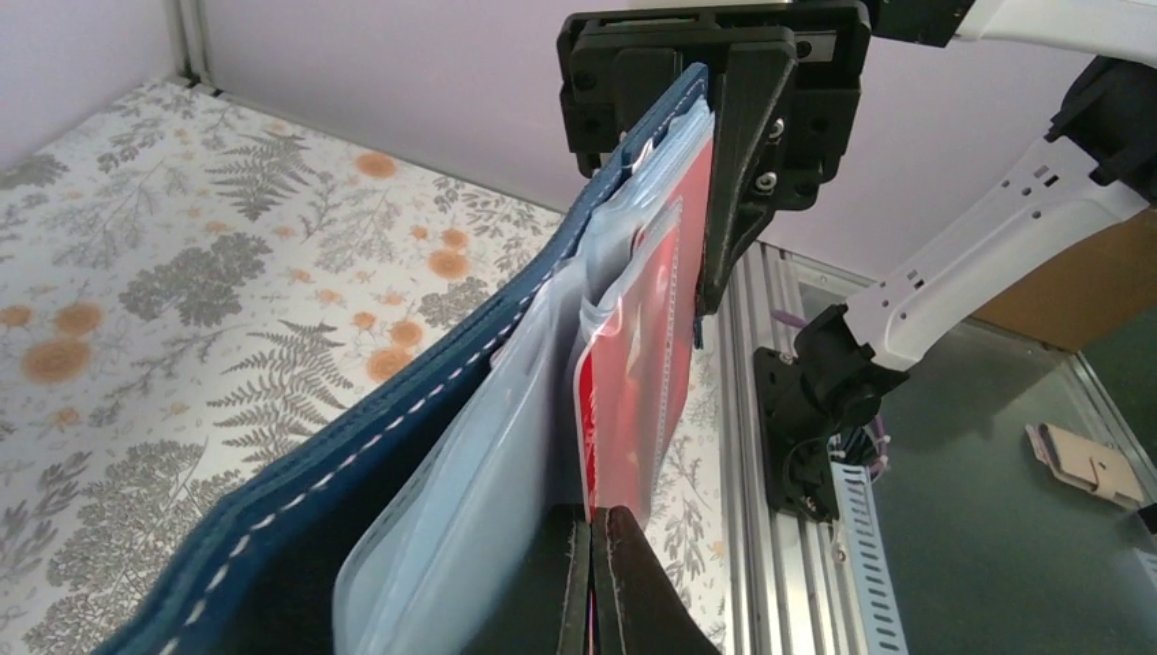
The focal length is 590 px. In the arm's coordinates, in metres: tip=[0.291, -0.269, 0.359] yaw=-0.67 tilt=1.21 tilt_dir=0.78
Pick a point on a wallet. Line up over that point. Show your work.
Wallet: at (239, 599)
Going straight down, the gripper lands: below the picture
Gap right in the picture ≈ -0.042 m
Gap up in the picture ≈ -0.022 m (measured in the arm's xy plane; from this camera angle, the point appears above the landing spot)
Picture right, in the arm's axes = (cos(yaw), sin(yaw)) = (cos(-0.67), sin(-0.67)) = (0.784, -0.621)
Picture up, in the arm's axes = (-sin(yaw), cos(yaw)) = (0.621, 0.784)
Move = gap right * picture right + gap up * picture up = -0.042 * (0.784, -0.621) + (-0.022) * (0.621, 0.784) = (-0.047, 0.009) m
Target = tip + move = (0.291, -0.269) + (-0.047, 0.009) = (0.244, -0.260) m
Distance to move = sqrt((-0.047)^2 + 0.009^2) = 0.048 m
Lined up already (within 0.02 m)? 0.048 >= 0.02, so no
